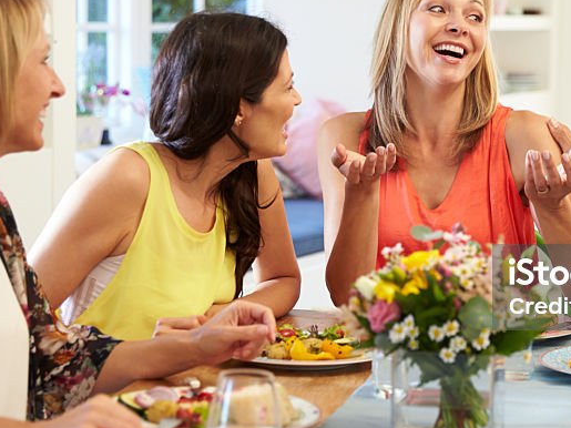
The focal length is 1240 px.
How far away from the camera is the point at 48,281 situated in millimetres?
2165

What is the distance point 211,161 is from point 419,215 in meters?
0.49

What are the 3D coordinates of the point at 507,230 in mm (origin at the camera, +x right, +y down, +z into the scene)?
(458, 34, 2550)

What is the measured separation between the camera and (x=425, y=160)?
8.58 feet

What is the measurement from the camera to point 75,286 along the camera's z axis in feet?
7.20

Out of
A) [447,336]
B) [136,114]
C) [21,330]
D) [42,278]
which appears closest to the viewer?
[447,336]

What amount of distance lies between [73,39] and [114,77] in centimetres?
188

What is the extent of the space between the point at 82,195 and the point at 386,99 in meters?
0.78

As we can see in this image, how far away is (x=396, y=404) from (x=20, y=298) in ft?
1.92

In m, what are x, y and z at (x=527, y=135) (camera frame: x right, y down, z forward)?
(0.50, -0.16, 2.57)

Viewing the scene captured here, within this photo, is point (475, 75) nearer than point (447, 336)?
No

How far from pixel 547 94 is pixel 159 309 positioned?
16.7 ft

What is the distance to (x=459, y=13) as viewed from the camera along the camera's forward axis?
2577 millimetres

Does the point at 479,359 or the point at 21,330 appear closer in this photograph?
the point at 479,359

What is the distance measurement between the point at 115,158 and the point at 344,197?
23.2 inches

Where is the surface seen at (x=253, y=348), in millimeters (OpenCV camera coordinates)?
(-46, 196, 1830)

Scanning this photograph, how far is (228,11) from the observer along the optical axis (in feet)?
7.47

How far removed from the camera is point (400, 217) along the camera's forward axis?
2525mm

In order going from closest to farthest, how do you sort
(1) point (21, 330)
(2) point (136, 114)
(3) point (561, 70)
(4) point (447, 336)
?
1. (4) point (447, 336)
2. (1) point (21, 330)
3. (2) point (136, 114)
4. (3) point (561, 70)

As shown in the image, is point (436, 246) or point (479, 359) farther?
point (436, 246)

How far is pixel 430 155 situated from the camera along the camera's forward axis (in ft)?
8.61

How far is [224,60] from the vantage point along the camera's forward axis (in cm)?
221

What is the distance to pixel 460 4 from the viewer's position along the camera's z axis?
2.59m
